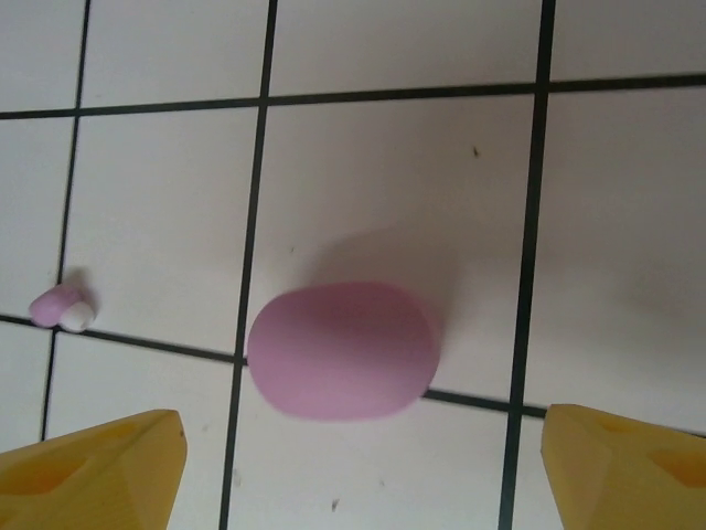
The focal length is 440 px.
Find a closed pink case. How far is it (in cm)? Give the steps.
Pixel: (340, 351)
Edge pixels: (247, 351), (440, 351)
Span in pixels = 440 - 247 = 193 px
Physical span: about 6.1 cm
Depth = focal length * physical span / span in pixels = 440 * 6.1 / 193 = 13.9 cm
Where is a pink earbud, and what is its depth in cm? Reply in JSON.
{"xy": [61, 308], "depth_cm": 18.4}
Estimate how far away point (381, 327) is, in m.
0.126
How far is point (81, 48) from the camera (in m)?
0.202
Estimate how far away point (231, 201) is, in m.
0.171
